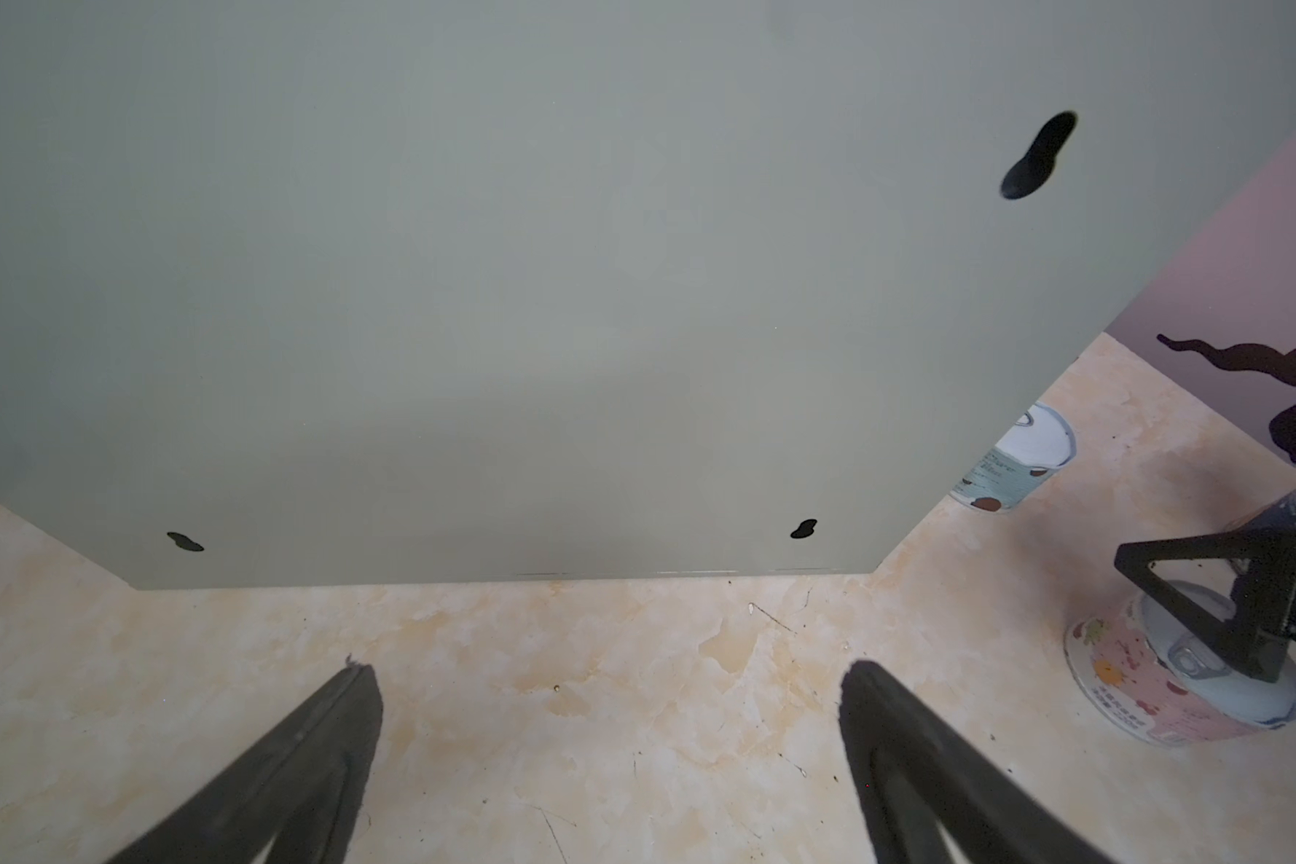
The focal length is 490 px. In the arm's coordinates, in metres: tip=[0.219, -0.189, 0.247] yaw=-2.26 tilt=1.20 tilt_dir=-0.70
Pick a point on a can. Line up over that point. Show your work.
Can: at (1036, 450)
Where the gripper would land: (593, 823)
Gap right in the picture: about 0.327 m
Gap up in the picture: about 0.196 m
Picture right, in the arm's axes = (cos(yaw), sin(yaw)) = (cos(-2.26), sin(-2.26)) = (-0.636, -0.772)
Picture up, in the arm's axes = (-sin(yaw), cos(yaw)) = (0.772, -0.636)
Move = gap right * picture right + gap up * picture up = 0.327 * (-0.636, -0.772) + 0.196 * (0.772, -0.636) = (-0.057, -0.377) m
Target = tip + move = (0.219, -0.189) + (-0.057, -0.377) = (0.162, -0.566) m
Distance to move = sqrt((-0.057)^2 + (-0.377)^2) = 0.381 m
Lined up already (within 0.02 m)? 0.381 >= 0.02, so no
